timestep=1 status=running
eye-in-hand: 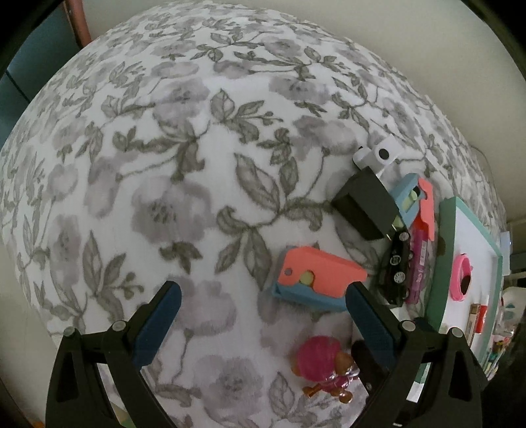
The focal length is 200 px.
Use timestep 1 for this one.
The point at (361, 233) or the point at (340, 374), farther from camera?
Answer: The point at (361, 233)
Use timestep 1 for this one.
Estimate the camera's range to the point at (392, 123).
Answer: 20.5 cm
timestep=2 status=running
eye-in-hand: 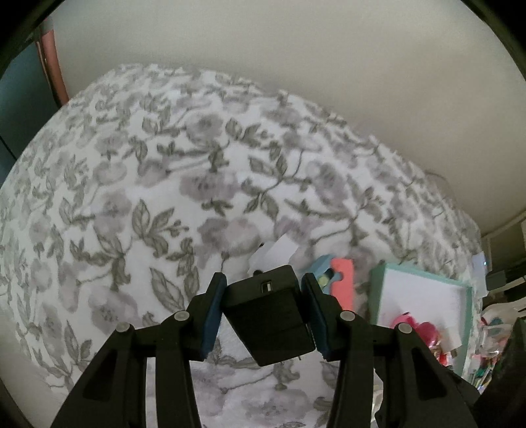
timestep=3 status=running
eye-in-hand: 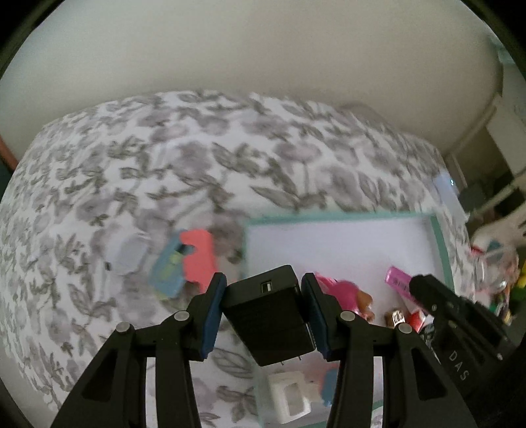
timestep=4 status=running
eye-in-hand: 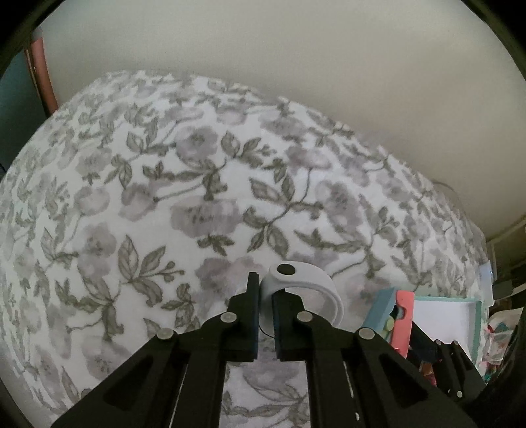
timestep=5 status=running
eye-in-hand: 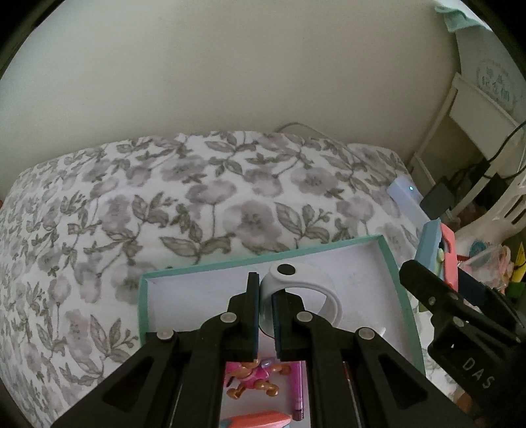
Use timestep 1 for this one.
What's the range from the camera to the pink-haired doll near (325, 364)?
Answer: 11.7 cm
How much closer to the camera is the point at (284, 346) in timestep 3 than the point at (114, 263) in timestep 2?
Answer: 9.0 cm
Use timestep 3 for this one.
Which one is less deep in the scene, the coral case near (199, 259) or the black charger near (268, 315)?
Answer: The black charger
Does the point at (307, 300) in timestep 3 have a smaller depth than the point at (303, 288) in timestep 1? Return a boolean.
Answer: True
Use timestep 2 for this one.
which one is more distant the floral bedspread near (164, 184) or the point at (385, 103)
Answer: The point at (385, 103)
